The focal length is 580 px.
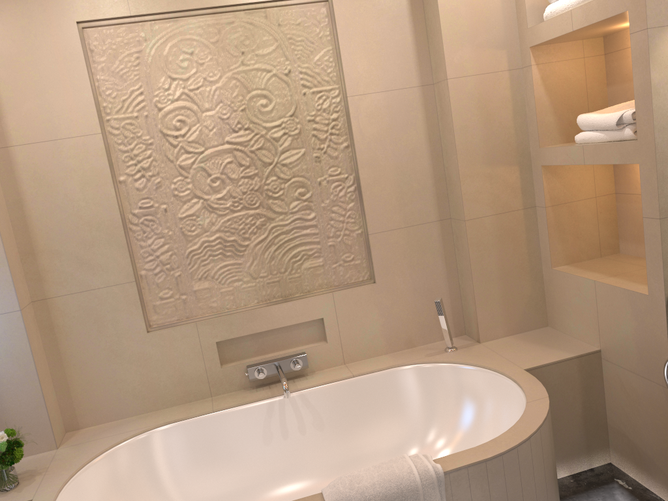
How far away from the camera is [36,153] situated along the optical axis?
7.74ft

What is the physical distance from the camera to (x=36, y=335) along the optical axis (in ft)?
7.91

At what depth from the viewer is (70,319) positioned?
2474mm

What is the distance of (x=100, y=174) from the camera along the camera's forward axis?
2426 mm

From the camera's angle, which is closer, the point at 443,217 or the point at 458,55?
the point at 458,55

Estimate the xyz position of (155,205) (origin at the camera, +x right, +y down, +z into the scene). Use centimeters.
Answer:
(-78, -19, 252)

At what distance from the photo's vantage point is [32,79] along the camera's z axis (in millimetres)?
2321

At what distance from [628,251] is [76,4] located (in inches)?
105

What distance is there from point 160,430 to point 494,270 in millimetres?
1666

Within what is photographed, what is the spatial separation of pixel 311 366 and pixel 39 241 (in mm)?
1311

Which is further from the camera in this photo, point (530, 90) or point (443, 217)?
point (443, 217)

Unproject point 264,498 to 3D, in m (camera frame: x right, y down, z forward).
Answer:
(-0.29, 1.05, 2.45)

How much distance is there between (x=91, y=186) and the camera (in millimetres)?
2425

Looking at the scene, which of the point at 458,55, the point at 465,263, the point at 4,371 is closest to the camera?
the point at 4,371

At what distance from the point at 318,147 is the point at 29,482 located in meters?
1.77

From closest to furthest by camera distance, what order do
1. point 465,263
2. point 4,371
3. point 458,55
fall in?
point 4,371
point 458,55
point 465,263

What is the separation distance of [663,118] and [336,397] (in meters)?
1.70

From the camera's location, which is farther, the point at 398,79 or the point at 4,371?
the point at 398,79

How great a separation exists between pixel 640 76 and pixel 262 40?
151 centimetres

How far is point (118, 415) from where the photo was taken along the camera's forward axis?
2.57m

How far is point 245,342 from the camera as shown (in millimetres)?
2705

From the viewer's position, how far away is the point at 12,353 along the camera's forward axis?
230 centimetres

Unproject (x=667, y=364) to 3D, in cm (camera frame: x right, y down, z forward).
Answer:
(118, 40, 204)
